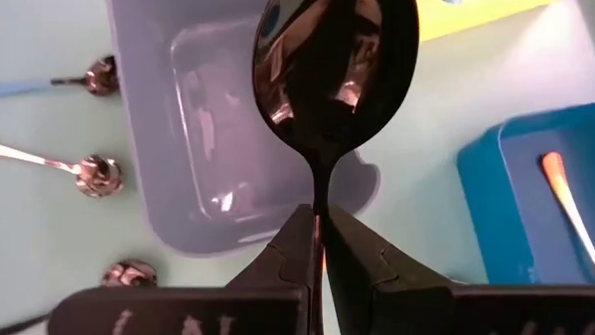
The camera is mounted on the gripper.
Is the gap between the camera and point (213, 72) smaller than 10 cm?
No
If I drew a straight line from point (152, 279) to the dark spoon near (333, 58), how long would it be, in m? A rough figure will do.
0.22 m
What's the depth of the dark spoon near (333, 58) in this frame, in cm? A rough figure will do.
The camera is 9 cm from the dark spoon near (333, 58).
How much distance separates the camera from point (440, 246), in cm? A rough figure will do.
It's 28 cm away.
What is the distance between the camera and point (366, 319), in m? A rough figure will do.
Somewhere near 0.07 m.
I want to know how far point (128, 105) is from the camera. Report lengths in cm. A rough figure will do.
20 cm or so.
